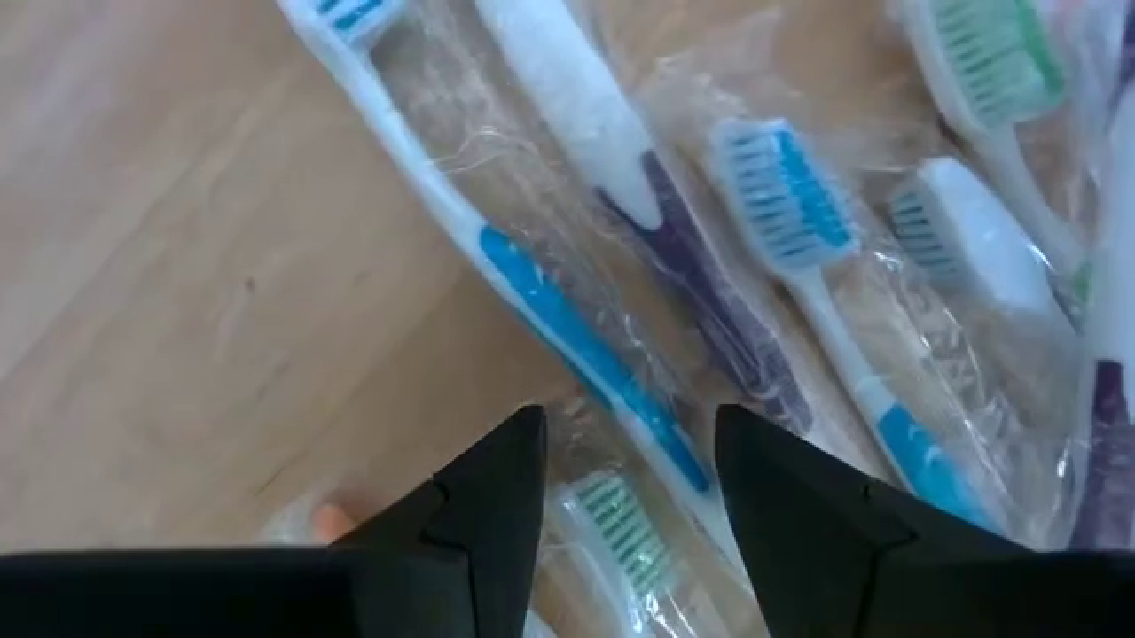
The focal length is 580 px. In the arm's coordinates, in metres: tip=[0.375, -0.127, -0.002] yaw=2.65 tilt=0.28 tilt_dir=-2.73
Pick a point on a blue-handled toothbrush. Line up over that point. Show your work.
Blue-handled toothbrush: at (568, 346)
Spot straight below the gripper: (625, 424)
Error right in the picture ≈ -0.012 m
Error up in the picture ≈ 0.016 m
Picture right, in the arm's axes = (cos(yaw), sin(yaw)) = (cos(2.65), sin(2.65)) = (-0.882, 0.472)
Picture up, in the arm's axes = (-sin(yaw), cos(yaw)) = (-0.472, -0.882)
Move = error right × picture right + error up × picture up = -0.012 × (-0.882, 0.472) + 0.016 × (-0.472, -0.882) = (0.003, -0.020) m
Target = tip + move = (0.375, -0.127) + (0.003, -0.020) = (0.378, -0.147) m
Distance to move = √(0.003² + (-0.020)²) = 0.02022 m
Already lined up (within 0.02 m)? 0.02022 ≥ 0.02, so no
